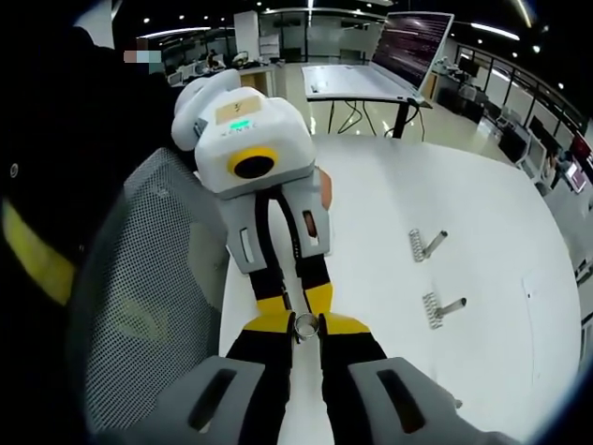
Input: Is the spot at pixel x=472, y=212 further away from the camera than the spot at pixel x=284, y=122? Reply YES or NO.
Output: YES
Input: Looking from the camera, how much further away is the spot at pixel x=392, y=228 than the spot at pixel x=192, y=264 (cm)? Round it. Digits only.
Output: 6
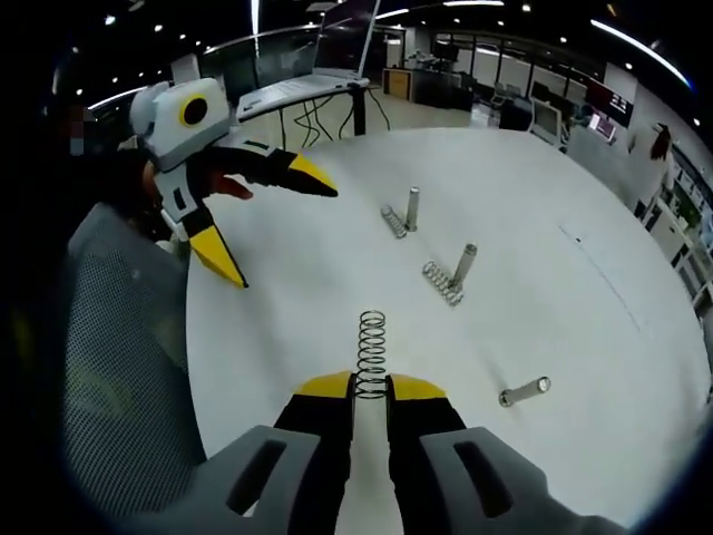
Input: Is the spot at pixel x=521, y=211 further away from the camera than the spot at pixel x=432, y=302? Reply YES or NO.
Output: YES
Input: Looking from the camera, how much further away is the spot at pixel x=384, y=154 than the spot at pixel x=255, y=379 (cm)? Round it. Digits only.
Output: 26
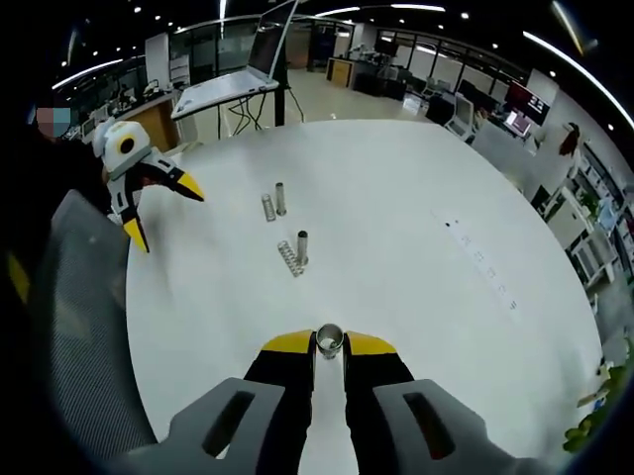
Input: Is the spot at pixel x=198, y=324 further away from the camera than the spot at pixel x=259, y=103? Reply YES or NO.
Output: NO
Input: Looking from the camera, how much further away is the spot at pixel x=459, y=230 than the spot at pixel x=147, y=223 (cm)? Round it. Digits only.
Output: 7
